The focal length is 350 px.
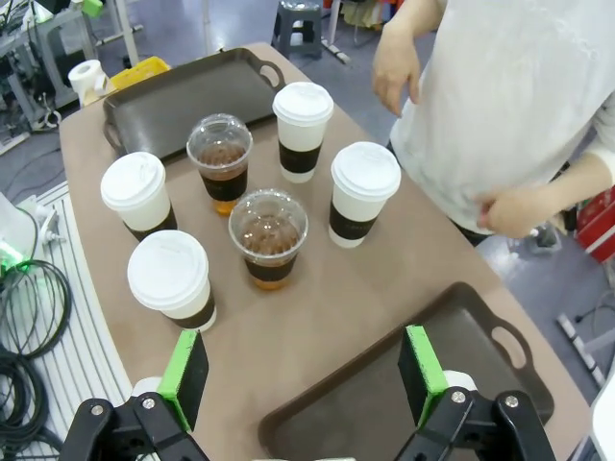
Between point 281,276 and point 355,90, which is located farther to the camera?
point 355,90

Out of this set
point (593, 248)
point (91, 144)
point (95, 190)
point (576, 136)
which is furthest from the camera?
point (593, 248)

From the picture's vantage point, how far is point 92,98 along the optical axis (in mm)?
1537

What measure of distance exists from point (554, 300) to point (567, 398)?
1.471m

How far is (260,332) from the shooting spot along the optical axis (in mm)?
479

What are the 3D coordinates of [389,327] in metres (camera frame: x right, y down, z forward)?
(0.121, 0.131, 0.498)

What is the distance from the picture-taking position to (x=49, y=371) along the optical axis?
527 millimetres

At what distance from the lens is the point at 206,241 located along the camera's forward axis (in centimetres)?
54.3

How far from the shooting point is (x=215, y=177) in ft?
1.510

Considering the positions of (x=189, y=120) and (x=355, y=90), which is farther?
(x=355, y=90)

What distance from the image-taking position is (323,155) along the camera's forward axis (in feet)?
2.144

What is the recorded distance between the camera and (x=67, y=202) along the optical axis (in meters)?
0.721

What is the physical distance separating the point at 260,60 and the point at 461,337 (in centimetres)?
74.1

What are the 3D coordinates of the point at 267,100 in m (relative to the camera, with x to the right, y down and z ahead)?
(-0.089, -0.309, 0.724)

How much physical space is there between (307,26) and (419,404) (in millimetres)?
2712

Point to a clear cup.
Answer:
(270, 235)

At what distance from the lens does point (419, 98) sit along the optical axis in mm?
603

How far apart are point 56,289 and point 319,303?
1.870 ft
